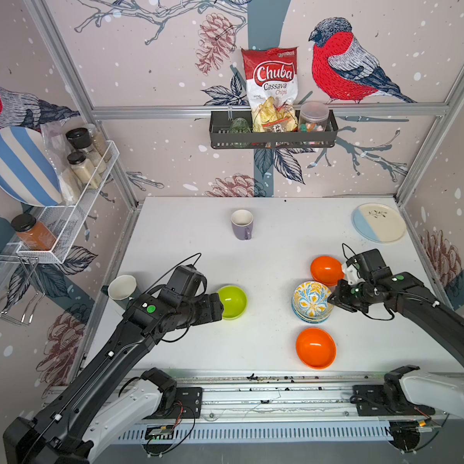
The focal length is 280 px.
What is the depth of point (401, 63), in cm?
87.0
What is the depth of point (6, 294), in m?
0.661
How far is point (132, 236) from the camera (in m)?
1.129
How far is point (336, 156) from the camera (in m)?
1.156
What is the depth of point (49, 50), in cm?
77.9
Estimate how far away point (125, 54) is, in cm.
83.7
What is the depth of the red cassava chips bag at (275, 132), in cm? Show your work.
Physical size ≈ 14.2 cm
Opposite edges: (253, 132), (297, 132)
Apparent size = 297 - 253 = 44 px
Distance = focal length · physical size / apparent size = 280 · 14.2 / 44 = 90.4 cm
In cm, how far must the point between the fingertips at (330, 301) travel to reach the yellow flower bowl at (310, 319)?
8.1
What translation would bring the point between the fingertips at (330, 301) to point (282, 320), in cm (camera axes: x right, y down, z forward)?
-13.7, 7.7, 5.5
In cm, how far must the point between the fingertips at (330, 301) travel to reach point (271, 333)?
20.6
